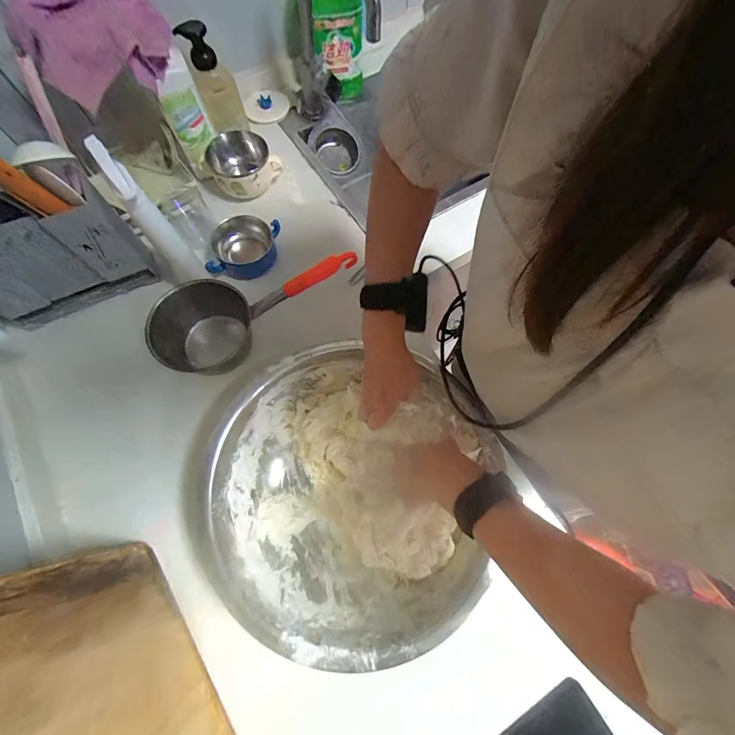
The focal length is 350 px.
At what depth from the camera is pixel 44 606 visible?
13.34 inches

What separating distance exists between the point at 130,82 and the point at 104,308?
36.8cm

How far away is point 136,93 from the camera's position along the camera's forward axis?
1.773 feet

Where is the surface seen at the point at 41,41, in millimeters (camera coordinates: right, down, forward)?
(-412, -412, 446)

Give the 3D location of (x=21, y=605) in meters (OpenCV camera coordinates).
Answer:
(-0.315, 0.216, 0.320)

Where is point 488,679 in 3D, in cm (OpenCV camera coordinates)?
(17.4, 44.9, 50.6)

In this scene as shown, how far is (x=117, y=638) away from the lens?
384mm

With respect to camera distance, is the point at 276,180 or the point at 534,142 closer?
the point at 534,142

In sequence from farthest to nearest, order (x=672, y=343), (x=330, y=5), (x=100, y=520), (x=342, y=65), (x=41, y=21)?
(x=342, y=65) → (x=330, y=5) → (x=100, y=520) → (x=41, y=21) → (x=672, y=343)

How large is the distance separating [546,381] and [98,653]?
0.508 meters

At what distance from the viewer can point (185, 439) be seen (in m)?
0.697

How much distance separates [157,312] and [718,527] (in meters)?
0.664

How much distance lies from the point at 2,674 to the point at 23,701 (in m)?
0.027

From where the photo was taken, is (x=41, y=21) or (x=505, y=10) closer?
(x=505, y=10)

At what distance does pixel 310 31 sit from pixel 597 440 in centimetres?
89.7

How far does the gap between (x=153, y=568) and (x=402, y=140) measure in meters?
0.607

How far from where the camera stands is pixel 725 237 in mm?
156

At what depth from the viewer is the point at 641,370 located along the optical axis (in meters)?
0.204

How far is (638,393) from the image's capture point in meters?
0.204

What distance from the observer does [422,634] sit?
1.307ft

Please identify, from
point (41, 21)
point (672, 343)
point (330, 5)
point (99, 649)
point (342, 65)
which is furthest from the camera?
point (342, 65)

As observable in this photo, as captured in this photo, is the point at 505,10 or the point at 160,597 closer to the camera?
the point at 505,10

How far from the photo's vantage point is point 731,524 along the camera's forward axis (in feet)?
0.448
